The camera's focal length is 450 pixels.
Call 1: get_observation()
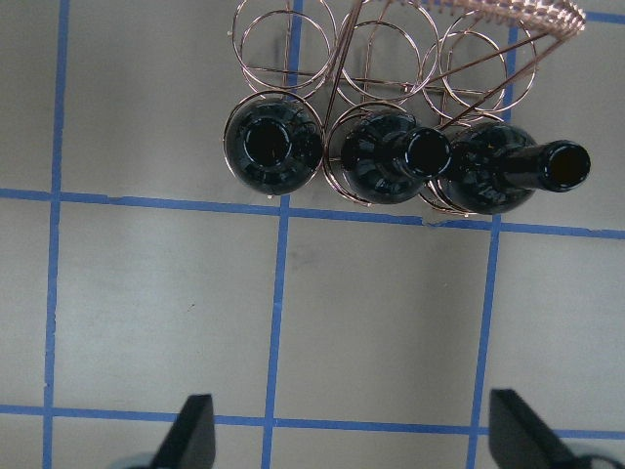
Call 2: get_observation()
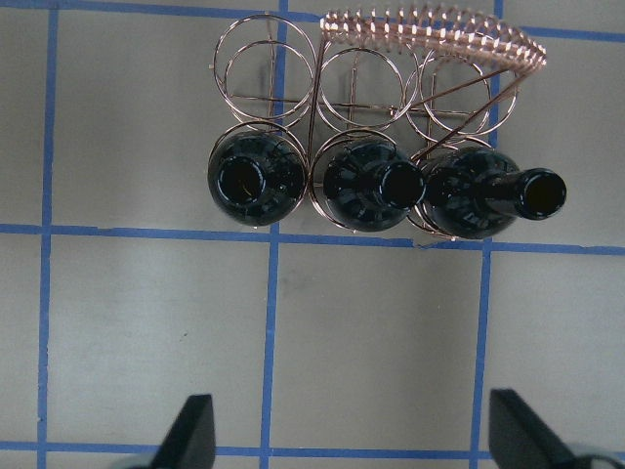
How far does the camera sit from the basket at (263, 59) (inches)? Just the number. 19.2
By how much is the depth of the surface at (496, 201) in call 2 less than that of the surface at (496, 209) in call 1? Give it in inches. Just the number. 2.3
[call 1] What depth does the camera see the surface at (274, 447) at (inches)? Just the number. 20.3
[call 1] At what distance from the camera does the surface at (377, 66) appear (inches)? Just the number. 19.3
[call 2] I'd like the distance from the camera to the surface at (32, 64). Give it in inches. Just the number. 18.8
